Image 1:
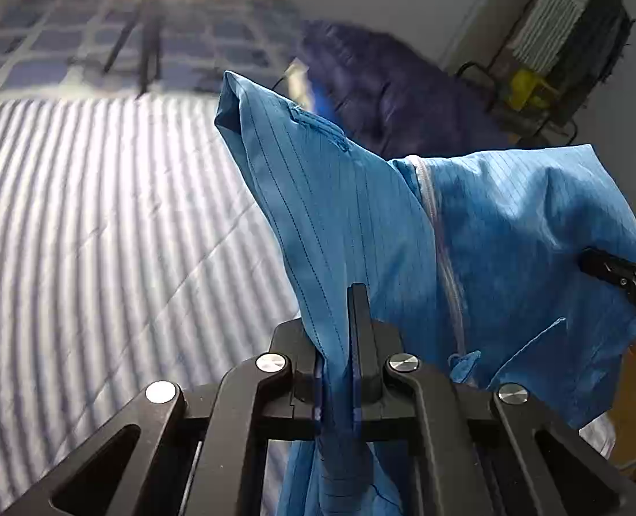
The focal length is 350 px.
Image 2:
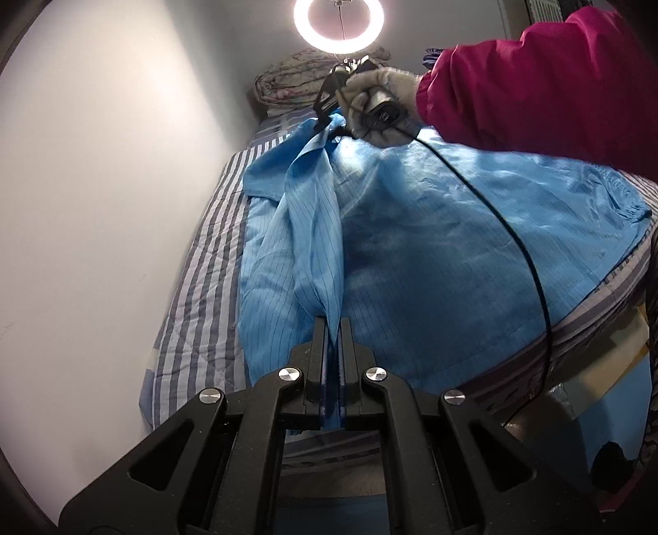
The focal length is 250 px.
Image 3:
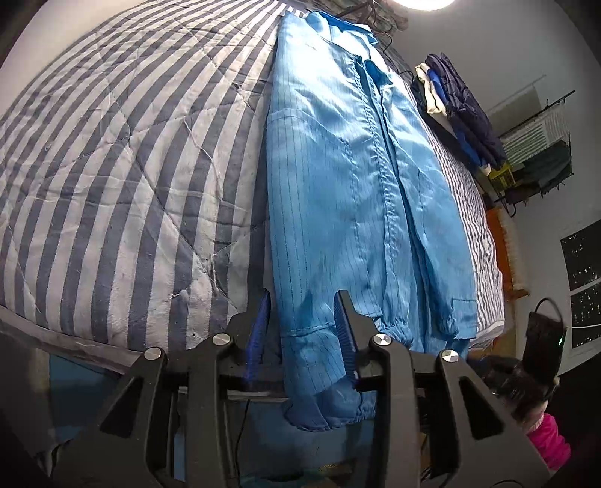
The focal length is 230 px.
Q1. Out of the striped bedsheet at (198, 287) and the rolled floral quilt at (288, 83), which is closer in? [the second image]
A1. the striped bedsheet

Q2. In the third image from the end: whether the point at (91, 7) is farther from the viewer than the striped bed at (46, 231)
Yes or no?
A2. yes

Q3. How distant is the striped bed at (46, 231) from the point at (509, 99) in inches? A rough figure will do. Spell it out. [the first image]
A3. ninety-eight inches

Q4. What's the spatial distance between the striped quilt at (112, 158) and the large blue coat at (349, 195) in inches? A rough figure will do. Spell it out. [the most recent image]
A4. seven inches

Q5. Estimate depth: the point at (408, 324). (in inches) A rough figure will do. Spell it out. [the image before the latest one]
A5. seven inches

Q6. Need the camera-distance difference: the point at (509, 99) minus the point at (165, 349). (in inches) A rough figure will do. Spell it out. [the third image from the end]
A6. sixty-six inches

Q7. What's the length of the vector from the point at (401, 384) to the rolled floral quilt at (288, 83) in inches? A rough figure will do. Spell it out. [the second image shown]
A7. fifty-four inches

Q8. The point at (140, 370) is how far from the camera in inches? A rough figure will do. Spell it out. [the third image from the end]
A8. ten inches

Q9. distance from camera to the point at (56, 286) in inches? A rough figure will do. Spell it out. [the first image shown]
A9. ten inches

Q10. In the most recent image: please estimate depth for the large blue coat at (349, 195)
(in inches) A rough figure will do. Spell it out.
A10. eight inches

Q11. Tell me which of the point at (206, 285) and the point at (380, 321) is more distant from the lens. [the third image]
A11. the point at (380, 321)

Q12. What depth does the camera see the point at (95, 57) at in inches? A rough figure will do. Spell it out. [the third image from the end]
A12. nineteen inches

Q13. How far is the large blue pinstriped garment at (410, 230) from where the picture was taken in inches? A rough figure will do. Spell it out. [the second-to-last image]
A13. nine inches

